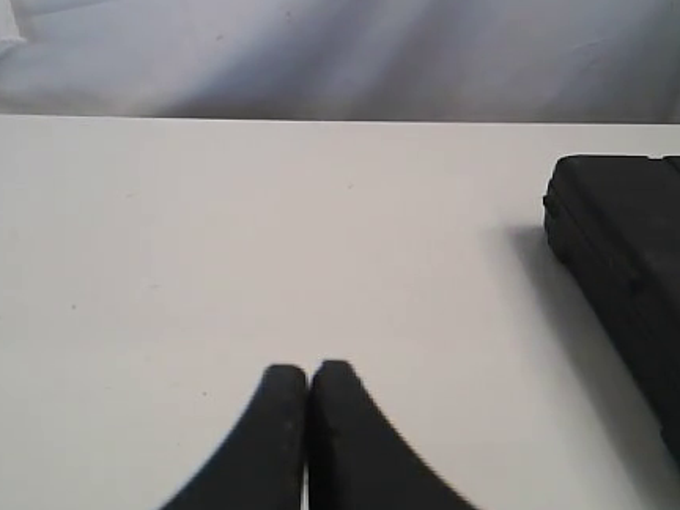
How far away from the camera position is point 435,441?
0.376m

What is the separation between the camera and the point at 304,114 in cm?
85.1

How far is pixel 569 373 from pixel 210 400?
7.50 inches

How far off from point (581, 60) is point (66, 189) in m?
0.563

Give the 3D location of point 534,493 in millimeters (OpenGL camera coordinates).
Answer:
(87, -106, -355)

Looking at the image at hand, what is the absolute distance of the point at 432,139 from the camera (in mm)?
668

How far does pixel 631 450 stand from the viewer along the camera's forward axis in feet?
1.248

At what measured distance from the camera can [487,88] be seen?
33.72 inches

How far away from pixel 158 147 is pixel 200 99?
213mm

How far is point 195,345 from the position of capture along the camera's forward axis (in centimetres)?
42.5

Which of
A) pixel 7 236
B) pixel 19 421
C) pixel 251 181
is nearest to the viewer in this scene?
pixel 19 421

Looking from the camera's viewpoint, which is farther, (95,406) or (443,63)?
(443,63)

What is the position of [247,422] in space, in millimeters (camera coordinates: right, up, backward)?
(-11, -21, -95)

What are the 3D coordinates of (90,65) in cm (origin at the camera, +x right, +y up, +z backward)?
(-26.2, 19.9, -80.3)

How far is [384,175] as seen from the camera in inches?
23.87

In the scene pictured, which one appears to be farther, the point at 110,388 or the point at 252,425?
the point at 110,388

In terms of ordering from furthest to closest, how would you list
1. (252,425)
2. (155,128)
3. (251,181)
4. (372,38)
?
(372,38)
(155,128)
(251,181)
(252,425)

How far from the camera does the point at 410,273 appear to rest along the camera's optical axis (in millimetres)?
494

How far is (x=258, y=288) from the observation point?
471 millimetres

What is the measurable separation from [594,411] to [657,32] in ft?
1.872

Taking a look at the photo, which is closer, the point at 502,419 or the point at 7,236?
the point at 502,419

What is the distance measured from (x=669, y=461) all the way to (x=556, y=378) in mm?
66

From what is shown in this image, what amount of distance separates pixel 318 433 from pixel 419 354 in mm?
337
